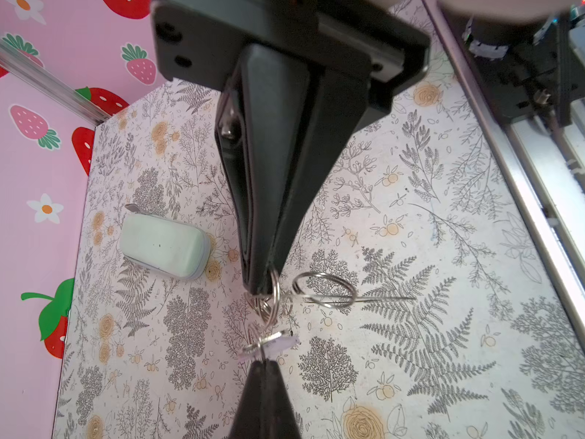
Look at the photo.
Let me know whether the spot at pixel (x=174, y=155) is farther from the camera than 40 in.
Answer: no
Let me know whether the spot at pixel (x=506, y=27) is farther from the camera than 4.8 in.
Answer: yes
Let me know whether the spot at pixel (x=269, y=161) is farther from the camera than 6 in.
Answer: no
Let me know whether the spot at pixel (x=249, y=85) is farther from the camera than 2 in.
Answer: yes
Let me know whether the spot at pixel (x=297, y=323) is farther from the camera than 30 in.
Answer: no
